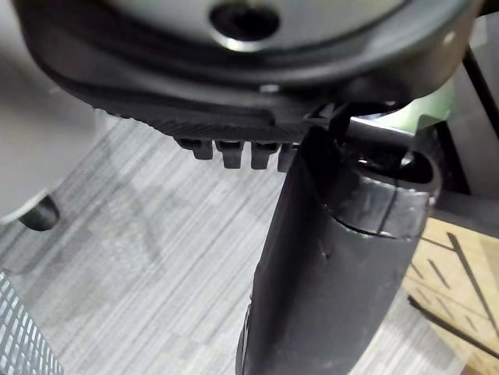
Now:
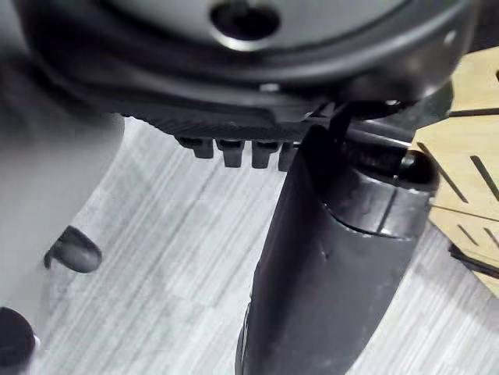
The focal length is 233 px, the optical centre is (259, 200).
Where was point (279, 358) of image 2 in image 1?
on the gripper
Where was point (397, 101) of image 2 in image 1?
on the gripper
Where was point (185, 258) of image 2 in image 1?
[189, 301]
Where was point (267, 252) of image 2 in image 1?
on the gripper
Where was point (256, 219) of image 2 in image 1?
[254, 269]
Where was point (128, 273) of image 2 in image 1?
[137, 313]
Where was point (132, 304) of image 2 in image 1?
[136, 340]
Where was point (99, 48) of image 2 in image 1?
on the gripper
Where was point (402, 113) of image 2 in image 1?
on the gripper
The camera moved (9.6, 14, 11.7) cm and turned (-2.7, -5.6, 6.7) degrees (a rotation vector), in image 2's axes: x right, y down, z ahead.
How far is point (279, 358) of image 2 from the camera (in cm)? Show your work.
Match in image 1: it moves with the camera, so can't triangulate
Depth ≈ 6.1 cm
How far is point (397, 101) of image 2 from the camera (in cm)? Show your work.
Match in image 1: it moves with the camera, so can't triangulate
Depth ≈ 5.0 cm
